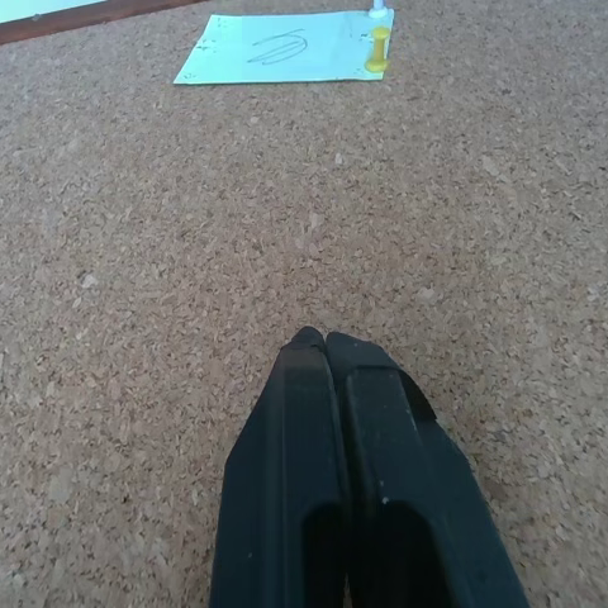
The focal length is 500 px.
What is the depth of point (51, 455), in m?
0.103
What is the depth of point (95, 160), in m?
0.161
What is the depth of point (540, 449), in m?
0.088
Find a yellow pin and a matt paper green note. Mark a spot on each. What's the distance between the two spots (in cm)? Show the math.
Yellow pin: at (378, 55), depth ≈ 17.1 cm
Matt paper green note: at (285, 47), depth ≈ 18.4 cm
Gap across the image ≈ 3.3 cm
Depth gap = 18.4 − 17.1 = 1.3 cm
Distance = √(gap across the image² + depth gap²) = √(3.3² + 1.3²) = 3.5 cm
